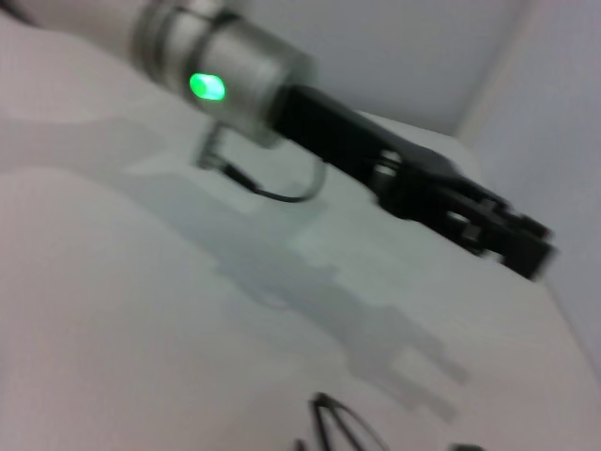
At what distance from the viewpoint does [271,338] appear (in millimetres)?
391

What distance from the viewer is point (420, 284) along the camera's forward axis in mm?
494

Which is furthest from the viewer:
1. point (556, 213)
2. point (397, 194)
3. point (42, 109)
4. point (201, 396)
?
point (556, 213)

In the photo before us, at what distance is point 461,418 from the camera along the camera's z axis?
40.8 cm

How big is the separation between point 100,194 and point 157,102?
143mm

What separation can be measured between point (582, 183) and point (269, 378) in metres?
0.354

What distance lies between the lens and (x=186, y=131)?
1.702ft

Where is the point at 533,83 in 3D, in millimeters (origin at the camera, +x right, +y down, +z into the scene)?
(240, -153, 608)

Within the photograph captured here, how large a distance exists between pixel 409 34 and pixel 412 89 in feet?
0.219

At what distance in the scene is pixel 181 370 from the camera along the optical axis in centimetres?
34.9

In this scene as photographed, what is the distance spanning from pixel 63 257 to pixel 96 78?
0.721ft

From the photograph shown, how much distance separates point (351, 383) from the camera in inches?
15.41

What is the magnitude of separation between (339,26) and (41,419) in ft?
1.493

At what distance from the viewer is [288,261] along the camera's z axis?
450 millimetres

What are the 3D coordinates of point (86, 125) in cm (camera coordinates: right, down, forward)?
(-18.1, -8.4, 47.2)

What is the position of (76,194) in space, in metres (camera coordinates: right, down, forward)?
(-0.167, -0.024, 0.415)

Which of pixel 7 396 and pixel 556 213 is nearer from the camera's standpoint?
pixel 7 396

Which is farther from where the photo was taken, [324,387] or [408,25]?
[408,25]

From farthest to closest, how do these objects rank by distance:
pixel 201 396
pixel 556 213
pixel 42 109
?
pixel 556 213, pixel 42 109, pixel 201 396

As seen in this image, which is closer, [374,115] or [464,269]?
[464,269]

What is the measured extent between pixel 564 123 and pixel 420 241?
18.8 centimetres

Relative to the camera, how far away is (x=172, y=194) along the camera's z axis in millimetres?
453

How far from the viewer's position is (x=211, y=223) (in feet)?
1.469
